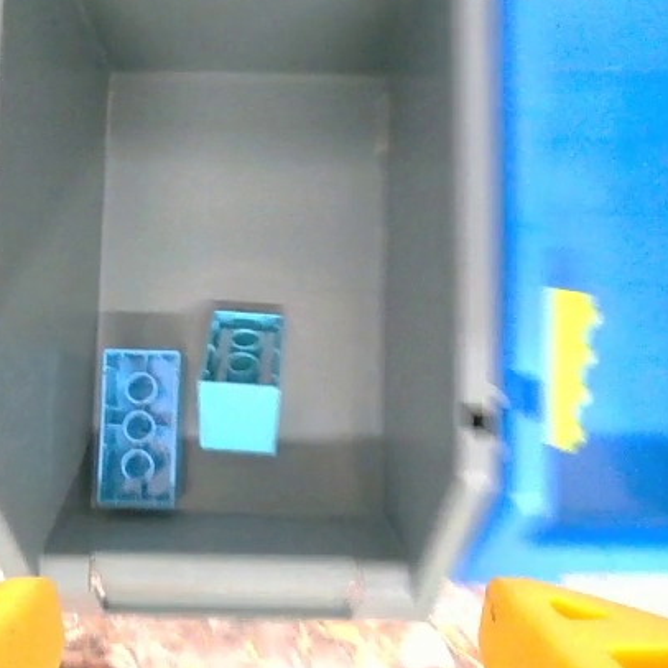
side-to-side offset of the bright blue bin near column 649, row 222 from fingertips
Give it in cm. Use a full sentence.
Measured sideways from the fingers, the position of the bright blue bin near column 649, row 222 is 17.2 cm right.
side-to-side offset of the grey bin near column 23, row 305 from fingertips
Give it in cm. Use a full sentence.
Measured sideways from the fingers, the position of the grey bin near column 23, row 305 is 7.8 cm left.
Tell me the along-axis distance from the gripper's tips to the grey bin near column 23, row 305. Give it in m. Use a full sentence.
Moving straight along its axis, the tool tip reaches the level of the grey bin near column 23, row 305 after 0.124 m.
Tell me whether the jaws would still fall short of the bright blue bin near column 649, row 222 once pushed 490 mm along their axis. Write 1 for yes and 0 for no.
0
